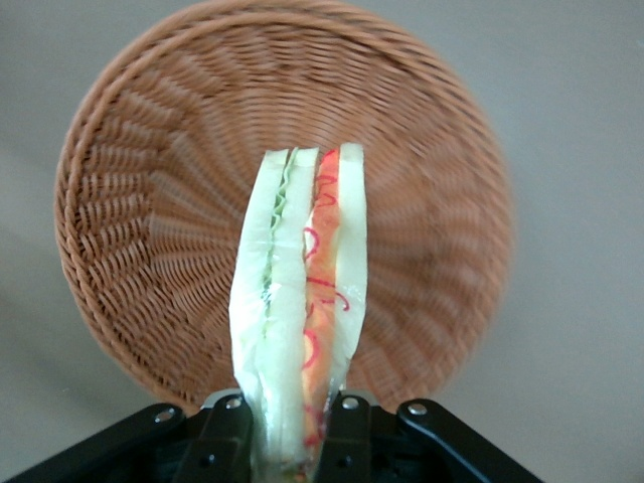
the spot at pixel 120,58 depth (cm): 23
line length the spot at pixel 42,299 to the spot at pixel 304,183 (cm): 30
estimated 3D distance, the spot at pixel 608,92 to the spot at pixel 502,468 (cm): 28
camera proximity the spot at pixel 608,92 vs the spot at pixel 42,299: spot at pixel 608,92
3D distance between the spot at pixel 120,58 and the spot at pixel 284,129 (cm): 11
farther-by the spot at pixel 304,183 vs the spot at pixel 502,468 (cm): 6
the spot at pixel 385,358 range from camera (cm): 29
the spot at pixel 284,129 observed depth (cm): 27
